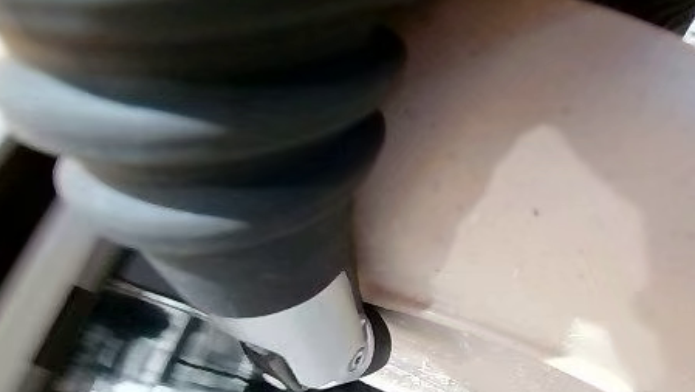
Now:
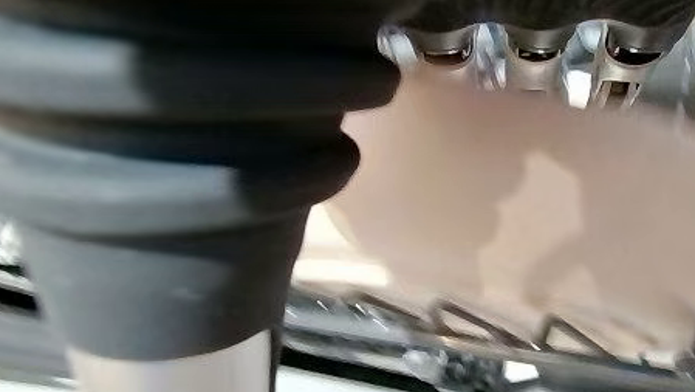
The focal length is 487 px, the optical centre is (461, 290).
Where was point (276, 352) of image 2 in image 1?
on the gripper
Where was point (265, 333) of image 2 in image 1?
on the gripper
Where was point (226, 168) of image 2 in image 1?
on the gripper
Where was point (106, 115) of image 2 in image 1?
on the gripper
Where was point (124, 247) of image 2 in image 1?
on the gripper
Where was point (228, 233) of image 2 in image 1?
on the gripper
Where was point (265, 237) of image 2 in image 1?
on the gripper
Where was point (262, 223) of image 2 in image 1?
on the gripper
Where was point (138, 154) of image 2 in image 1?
on the gripper
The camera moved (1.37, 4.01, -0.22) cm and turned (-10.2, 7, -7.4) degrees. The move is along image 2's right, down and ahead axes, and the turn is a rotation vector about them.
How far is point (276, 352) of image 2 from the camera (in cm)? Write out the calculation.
Same point in image 1: it moves with the camera, so can't triangulate
Estimated depth ≈ 8.2 cm
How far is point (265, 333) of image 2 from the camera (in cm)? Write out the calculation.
Same point in image 1: it moves with the camera, so can't triangulate
Estimated depth ≈ 7.7 cm
